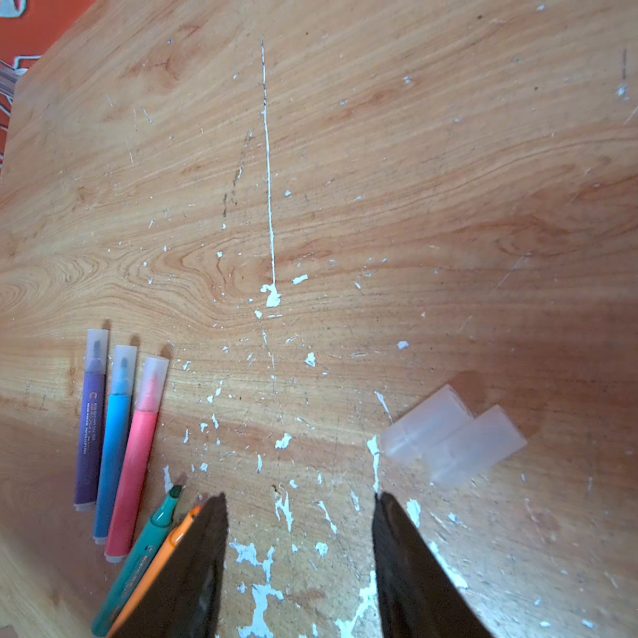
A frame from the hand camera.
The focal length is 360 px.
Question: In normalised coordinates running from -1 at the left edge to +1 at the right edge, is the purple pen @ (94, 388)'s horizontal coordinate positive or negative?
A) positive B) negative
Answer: B)

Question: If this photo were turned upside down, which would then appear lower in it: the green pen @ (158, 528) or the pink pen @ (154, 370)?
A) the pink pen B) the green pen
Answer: A)

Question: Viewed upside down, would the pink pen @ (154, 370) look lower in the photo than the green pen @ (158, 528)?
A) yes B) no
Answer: A)

